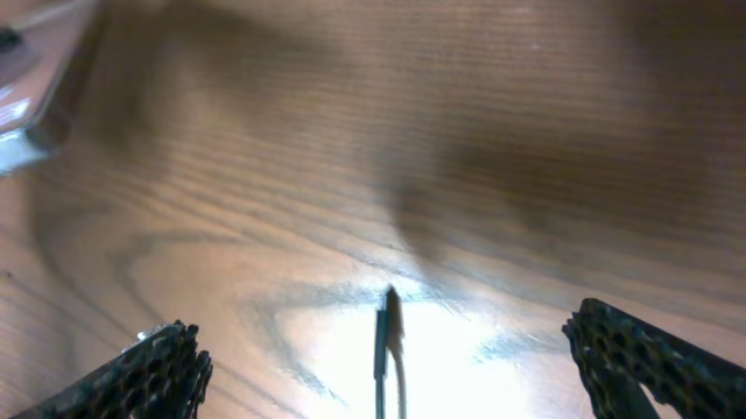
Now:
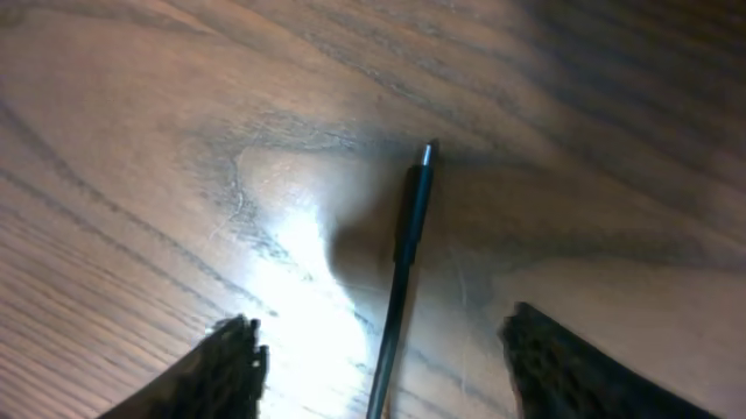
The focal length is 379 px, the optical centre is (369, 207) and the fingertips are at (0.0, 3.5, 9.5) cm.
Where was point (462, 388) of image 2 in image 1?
out of view
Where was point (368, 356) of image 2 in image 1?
out of view
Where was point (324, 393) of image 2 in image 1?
out of view
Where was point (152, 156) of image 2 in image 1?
[224, 321]
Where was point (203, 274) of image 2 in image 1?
[265, 401]
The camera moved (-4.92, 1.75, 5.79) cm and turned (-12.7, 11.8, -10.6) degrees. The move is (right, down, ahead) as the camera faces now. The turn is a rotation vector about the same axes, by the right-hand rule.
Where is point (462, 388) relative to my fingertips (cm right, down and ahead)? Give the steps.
Match in image 1: out of view, so can't triangulate
Depth ~ 13.0 cm
Right of the camera = (x - centre x) * depth / focal length = (462 - 369) * 13.0 / 379 = 3.2 cm
Down from the camera = (y - centre y) * depth / focal length = (388 - 207) * 13.0 / 379 = 6.2 cm
From the fingertips = (right, down, depth) - fingertips = (3.2, 6.2, 13.0) - (0.0, 3.5, 9.5) = (3.2, 2.7, 3.5) cm
Between the fingers? no
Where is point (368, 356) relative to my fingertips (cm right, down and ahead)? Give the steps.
Match in image 1: out of view, so can't triangulate
Depth ~ 13.4 cm
Right of the camera = (x - centre x) * depth / focal length = (368 - 369) * 13.4 / 379 = 0.0 cm
Down from the camera = (y - centre y) * depth / focal length = (356 - 207) * 13.4 / 379 = 5.3 cm
From the fingertips = (right, down, depth) - fingertips = (0.0, 5.3, 13.4) - (0.0, 3.5, 9.5) = (0.0, 1.8, 3.9) cm
Between the fingers? no
